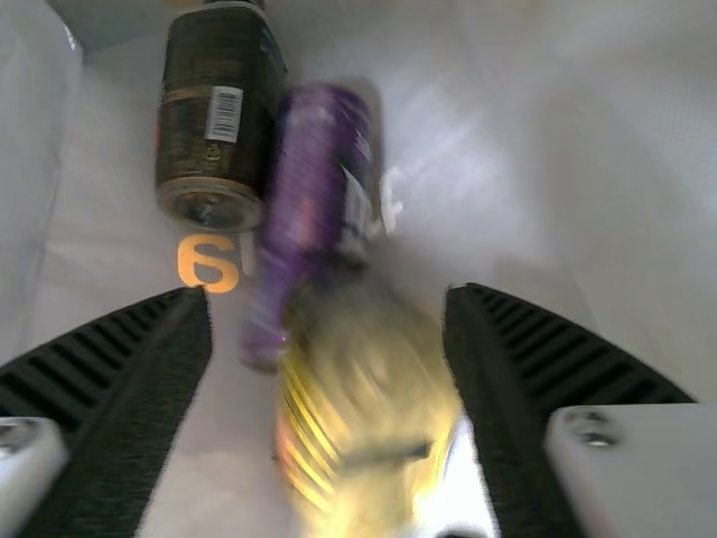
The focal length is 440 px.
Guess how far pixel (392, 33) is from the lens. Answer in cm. Approx. 31 cm.
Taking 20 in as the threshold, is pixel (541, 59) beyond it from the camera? No.
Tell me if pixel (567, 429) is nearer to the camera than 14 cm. Yes.
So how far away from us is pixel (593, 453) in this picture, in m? Approx. 0.06 m.
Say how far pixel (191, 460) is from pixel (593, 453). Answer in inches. Approx. 9 in.
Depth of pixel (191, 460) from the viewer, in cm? Approx. 23 cm.
